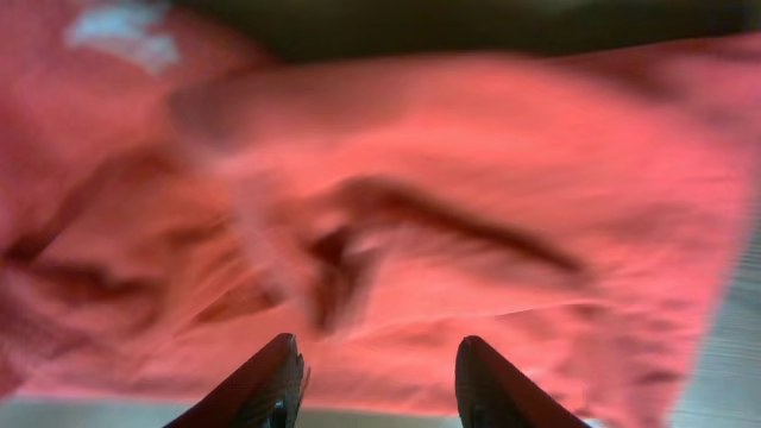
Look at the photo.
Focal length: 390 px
> fingertips to the fabric seen at <392, 206>, forward component along the gripper's pointing direction only?
That'd be 80 mm.
> side-to-side offset of the fabric seen at <392, 206> from fingertips
From here, 6 mm to the right.
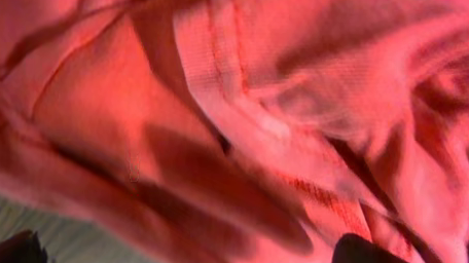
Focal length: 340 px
> fingertips to the fabric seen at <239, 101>, forward component along the gripper's pointing direction only?
That'd be 26 mm.
> side-to-side offset of the fabric from fingertips
From here, 16 mm to the right.
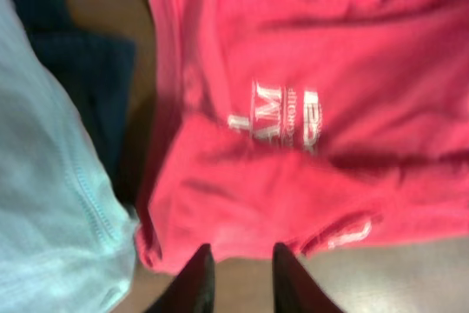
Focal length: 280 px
> fingertips to the fabric seen at <50, 225>, forward component along the gripper's pointing direction only?
That'd be 44 mm.
> side-to-side offset of the fabric seen at <50, 225> from fingertips
From here, 102 mm to the left.
